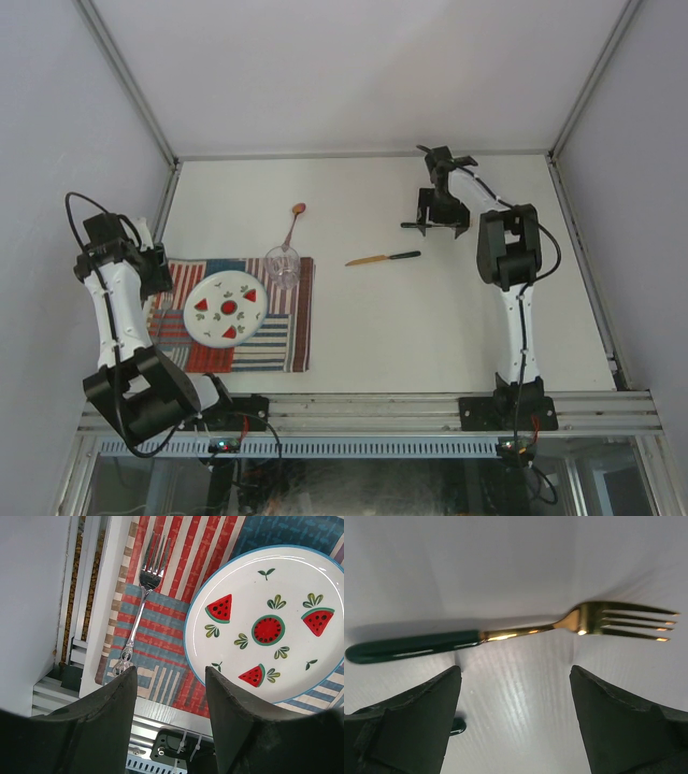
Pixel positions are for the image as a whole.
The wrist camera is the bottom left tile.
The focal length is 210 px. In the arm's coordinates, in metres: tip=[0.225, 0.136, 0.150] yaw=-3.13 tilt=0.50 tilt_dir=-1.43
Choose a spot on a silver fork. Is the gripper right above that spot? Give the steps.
Silver fork: pixel (141, 607)
Spot straight below the gripper: (179, 621)
Error right in the picture ≈ -0.047 m
Error up in the picture ≈ 0.021 m
Picture right, in the arm's axes = (cos(yaw), sin(yaw)) = (cos(-3.13), sin(-3.13)) = (-1.000, -0.012)
Picture up, in the arm's axes = (-sin(yaw), cos(yaw)) = (0.012, -1.000)
Move = error right · picture right + error up · picture up = -0.047 · (-1.000, -0.012) + 0.021 · (0.012, -1.000) = (0.047, -0.020) m
Goal = tip + move = (0.225, 0.136) + (0.047, -0.020) = (0.272, 0.116) m
Distance to move = √(0.047² + (-0.020)²) = 0.051 m
Lined up (within 0.02 m)? 0.051 ≥ 0.02, so no
